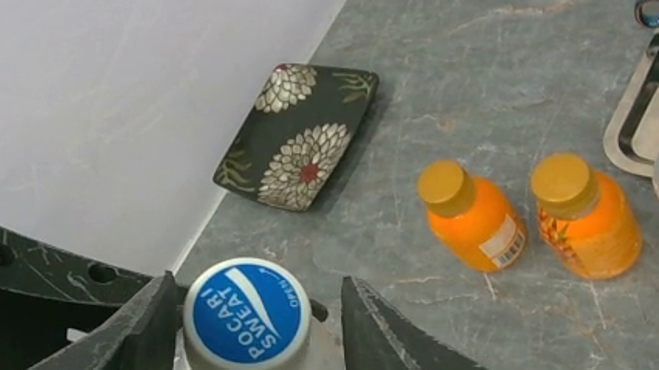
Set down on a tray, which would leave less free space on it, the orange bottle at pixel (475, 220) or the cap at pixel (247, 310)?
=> The orange bottle
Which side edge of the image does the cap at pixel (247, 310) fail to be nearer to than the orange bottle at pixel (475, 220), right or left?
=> Right
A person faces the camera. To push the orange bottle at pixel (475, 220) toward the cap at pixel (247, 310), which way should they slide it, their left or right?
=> Right
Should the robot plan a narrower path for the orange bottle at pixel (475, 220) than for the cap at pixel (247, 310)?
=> No
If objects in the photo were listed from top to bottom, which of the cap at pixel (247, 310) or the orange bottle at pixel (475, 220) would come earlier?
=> The orange bottle
